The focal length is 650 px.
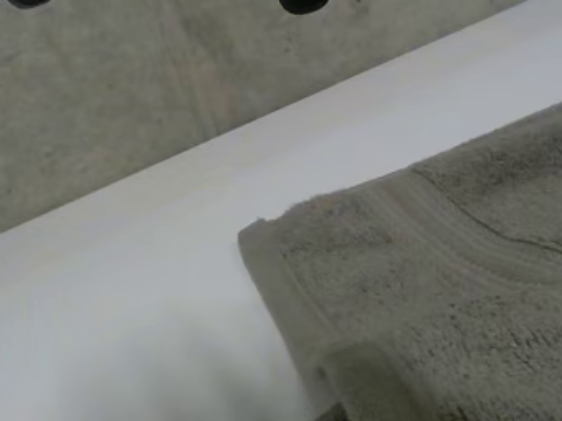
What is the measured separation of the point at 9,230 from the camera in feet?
1.95

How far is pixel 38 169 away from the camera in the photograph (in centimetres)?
60.8

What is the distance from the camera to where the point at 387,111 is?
0.58 metres

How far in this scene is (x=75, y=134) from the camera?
0.61 meters

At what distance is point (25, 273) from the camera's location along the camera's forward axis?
46.8cm

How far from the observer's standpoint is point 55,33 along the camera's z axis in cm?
58.8

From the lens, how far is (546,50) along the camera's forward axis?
61.3 centimetres

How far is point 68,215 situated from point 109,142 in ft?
0.30

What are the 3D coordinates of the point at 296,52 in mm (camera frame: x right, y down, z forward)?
(17, -172, 693)

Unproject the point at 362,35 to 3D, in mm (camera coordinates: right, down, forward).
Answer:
(93, -199, 722)

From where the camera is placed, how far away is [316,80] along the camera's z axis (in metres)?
0.71

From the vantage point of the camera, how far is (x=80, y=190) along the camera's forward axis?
0.63 metres

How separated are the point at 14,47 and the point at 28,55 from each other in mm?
14

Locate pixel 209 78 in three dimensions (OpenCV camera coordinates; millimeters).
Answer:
(-73, -135, 659)
